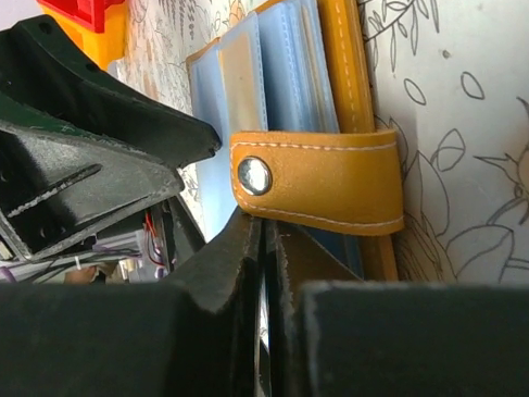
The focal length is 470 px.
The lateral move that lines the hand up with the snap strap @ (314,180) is 1 cm right.
